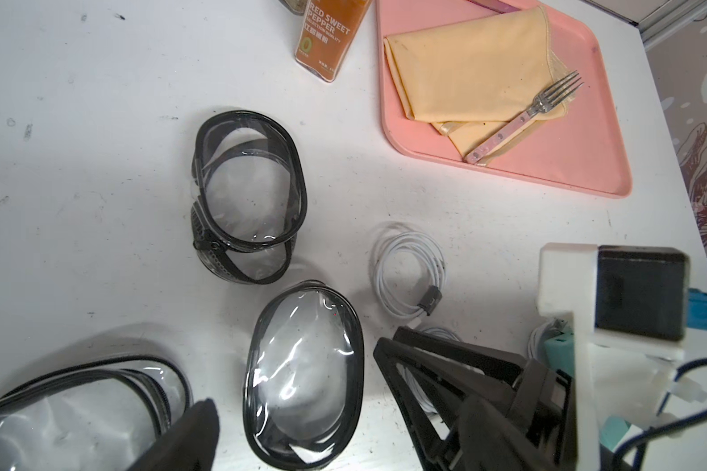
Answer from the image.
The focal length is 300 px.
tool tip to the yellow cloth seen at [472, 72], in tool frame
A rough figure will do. 16 cm to the right, then 10 cm up, then 33 cm forward
